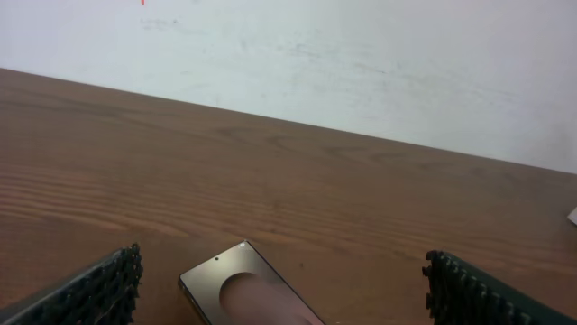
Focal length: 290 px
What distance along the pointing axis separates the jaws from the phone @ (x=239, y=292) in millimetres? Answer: 108
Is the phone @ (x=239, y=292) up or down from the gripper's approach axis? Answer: down
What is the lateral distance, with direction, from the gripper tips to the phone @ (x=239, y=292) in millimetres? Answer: left: 44
